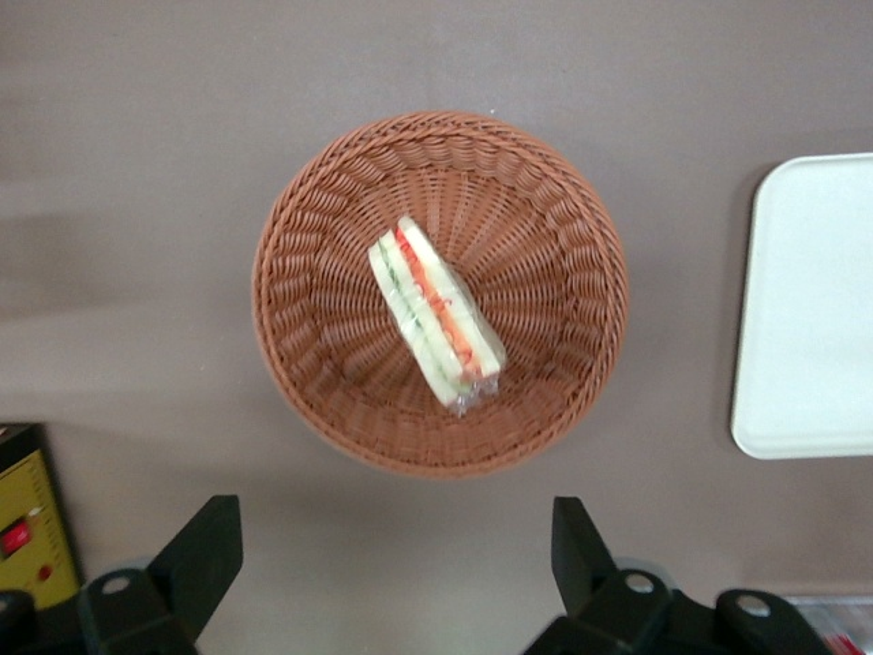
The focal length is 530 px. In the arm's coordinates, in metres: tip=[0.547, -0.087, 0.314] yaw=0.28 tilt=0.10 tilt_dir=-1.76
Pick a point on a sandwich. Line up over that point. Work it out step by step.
Sandwich: pixel (438, 319)
Spot straight below the gripper: (434, 333)
Gap right in the picture ≈ 0.003 m
Gap up in the picture ≈ 0.007 m
Picture right, in the arm's axes = (cos(yaw), sin(yaw)) = (cos(0.28), sin(0.28)) = (0.961, 0.276)
Picture up, in the arm's axes = (-sin(yaw), cos(yaw)) = (-0.276, 0.961)
Move = gap right × picture right + gap up × picture up = 0.003 × (0.961, 0.276) + 0.007 × (-0.276, 0.961) = (0.001, 0.008) m
Target = tip + move = (0.547, -0.087) + (0.001, 0.008) = (0.548, -0.079) m
Length of the move = √(0.001² + 0.008²) = 0.008 m
Lined up before the move (within 0.02 m)? 0.008 < 0.02, so yes
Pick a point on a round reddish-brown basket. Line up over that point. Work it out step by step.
Round reddish-brown basket: pixel (314, 272)
Spot straight below the gripper: (434, 333)
Gap right in the picture ≈ -0.106 m
Gap up in the picture ≈ 0.030 m
Picture right, in the arm's axes = (cos(yaw), sin(yaw)) = (cos(0.28), sin(0.28)) = (0.961, 0.276)
Picture up, in the arm's axes = (-sin(yaw), cos(yaw)) = (-0.276, 0.961)
Move = gap right × picture right + gap up × picture up = -0.106 × (0.961, 0.276) + 0.030 × (-0.276, 0.961) = (-0.110, 0.000) m
Target = tip + move = (0.547, -0.087) + (-0.110, 0.000) = (0.437, -0.087) m
Length of the move = √((-0.110)² + 0.000²) = 0.110 m
Lined up before the move (within 0.02 m)? 0.110 ≥ 0.02, so no
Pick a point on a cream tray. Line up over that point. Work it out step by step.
Cream tray: pixel (812, 306)
Spot straight below the gripper: (434, 333)
Gap right in the picture ≈ 0.321 m
Gap up in the picture ≈ -0.004 m
Picture right, in the arm's axes = (cos(yaw), sin(yaw)) = (cos(0.28), sin(0.28)) = (0.961, 0.276)
Picture up, in the arm's axes = (-sin(yaw), cos(yaw)) = (-0.276, 0.961)
Move = gap right × picture right + gap up × picture up = 0.321 × (0.961, 0.276) + (-0.004) × (-0.276, 0.961) = (0.310, 0.085) m
Target = tip + move = (0.547, -0.087) + (0.310, 0.085) = (0.857, -0.002) m
Length of the move = √(0.310² + 0.085²) = 0.321 m
Lined up before the move (within 0.02 m)? 0.321 ≥ 0.02, so no
